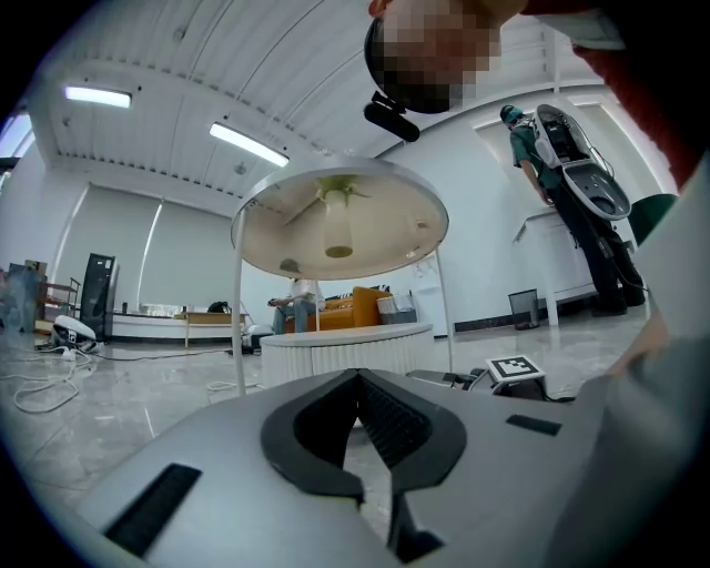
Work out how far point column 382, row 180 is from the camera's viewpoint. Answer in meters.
0.239 meters
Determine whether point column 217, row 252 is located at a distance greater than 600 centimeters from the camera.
no
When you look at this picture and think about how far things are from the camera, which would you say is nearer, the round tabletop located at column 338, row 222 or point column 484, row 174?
the round tabletop located at column 338, row 222
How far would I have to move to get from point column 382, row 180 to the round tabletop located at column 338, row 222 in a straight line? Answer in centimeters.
13.8 centimeters
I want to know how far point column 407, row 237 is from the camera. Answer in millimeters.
417 millimeters
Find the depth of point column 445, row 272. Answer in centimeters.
166.3 centimeters
